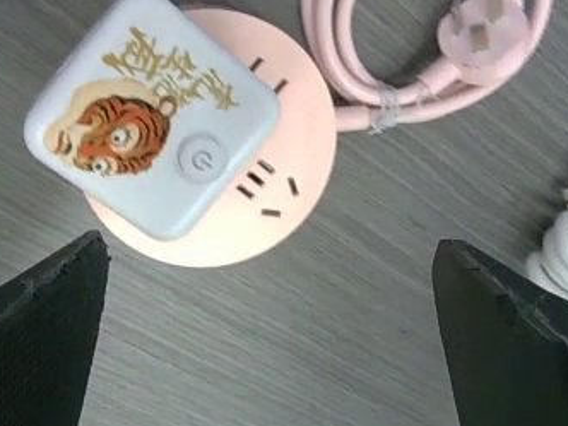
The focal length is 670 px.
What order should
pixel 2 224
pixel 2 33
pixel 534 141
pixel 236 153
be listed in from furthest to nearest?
pixel 534 141 → pixel 2 224 → pixel 2 33 → pixel 236 153

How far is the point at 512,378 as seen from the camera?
10.3cm

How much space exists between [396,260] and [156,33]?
18.4 cm

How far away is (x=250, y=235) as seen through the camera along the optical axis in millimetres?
270

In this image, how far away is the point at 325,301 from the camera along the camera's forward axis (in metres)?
0.32

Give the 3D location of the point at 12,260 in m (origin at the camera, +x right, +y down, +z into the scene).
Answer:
(-0.111, 0.019, 0.278)

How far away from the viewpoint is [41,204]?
273 millimetres

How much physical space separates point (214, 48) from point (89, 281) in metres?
0.08

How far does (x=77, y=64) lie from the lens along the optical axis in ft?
0.59

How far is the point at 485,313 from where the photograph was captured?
115mm

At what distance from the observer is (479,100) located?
31.0 centimetres

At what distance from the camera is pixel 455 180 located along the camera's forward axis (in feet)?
1.05

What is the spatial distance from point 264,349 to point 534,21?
193mm

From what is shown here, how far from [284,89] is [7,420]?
0.18 m

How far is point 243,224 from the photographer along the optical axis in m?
0.27

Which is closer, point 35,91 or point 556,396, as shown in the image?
point 556,396

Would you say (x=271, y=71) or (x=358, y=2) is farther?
(x=358, y=2)

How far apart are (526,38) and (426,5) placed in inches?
1.80

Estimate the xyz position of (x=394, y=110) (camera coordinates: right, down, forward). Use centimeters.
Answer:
(4.7, -4.4, 28.2)

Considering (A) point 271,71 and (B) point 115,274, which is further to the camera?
(B) point 115,274

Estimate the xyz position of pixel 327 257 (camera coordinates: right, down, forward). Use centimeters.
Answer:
(2.0, 2.0, 31.6)

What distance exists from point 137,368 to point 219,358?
3.7 cm

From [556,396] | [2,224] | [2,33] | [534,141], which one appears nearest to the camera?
[556,396]
